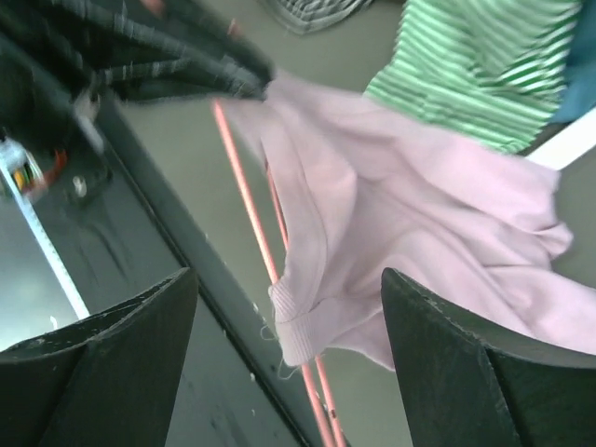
Between the point at (86, 182) and the point at (386, 249), which is further from where the shot was taken?
a. the point at (386, 249) b. the point at (86, 182)

b

Find the depth of the point at (350, 101).
a. 9.4 inches b. 15.2 inches

b

is the point at (589, 162) closer than 32 inches to the camera
a. Yes b. No

a

Estimate depth: the point at (317, 33).
a. 17.2 inches b. 31.1 inches

a

Ranking the point at (63, 392) and the point at (538, 98) by distance from the camera, which comes out farther?
a. the point at (538, 98) b. the point at (63, 392)

a

How far from the point at (63, 392) is the point at (386, 249)?
a. 12.2 inches b. 8.0 inches

a

How far is the point at (350, 101) away from the point at (589, 162)?
a. 9.8 inches b. 4.5 inches

a

What's the as-the-crow-flies distance from the point at (317, 33) to the point at (86, 182)?
a. 8.0 inches b. 12.9 inches c. 4.9 inches

b

